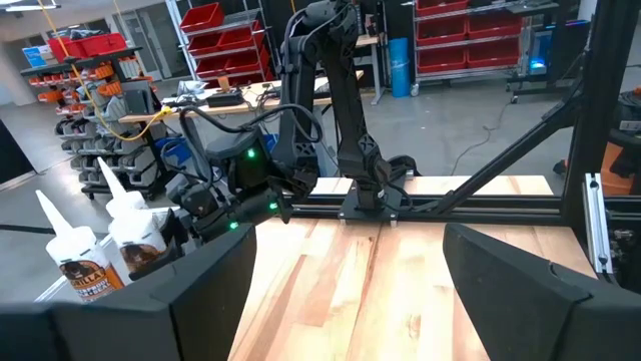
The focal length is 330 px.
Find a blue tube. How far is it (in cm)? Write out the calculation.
Location: (399, 43)
Edge pixels: (398, 38), (401, 96)
Size in pixels = √((401 − 398)² + (96 − 38)²) = 58 px
True size ≈ 76.1 cm
Distance from the camera = focal length × true size / size in pixels = 330 × 76.1 / 58 = 433.0 cm
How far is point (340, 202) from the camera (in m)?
0.76
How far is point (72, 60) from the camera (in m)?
2.48
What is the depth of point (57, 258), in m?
0.39
